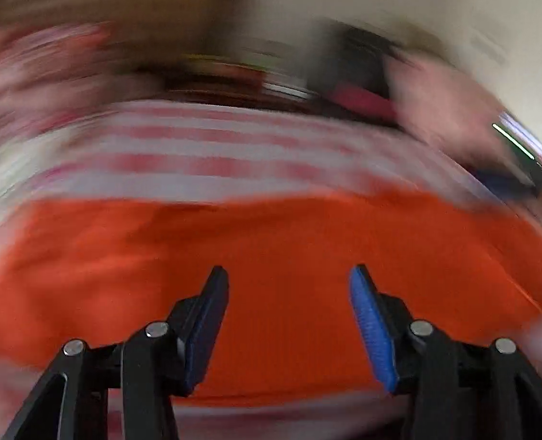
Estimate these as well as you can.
Tell which is farther away: the surface at x=170, y=201 or the surface at x=425, y=207. Answer in JSON.
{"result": "surface at x=425, y=207"}
Work out how far the surface at x=426, y=116 is from the surface at x=425, y=207. Give it in m. Answer in JSON.
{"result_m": 0.814}
How far is the surface at x=498, y=0 located from the surface at x=329, y=142, in m? Answer in JSON.
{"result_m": 1.456}
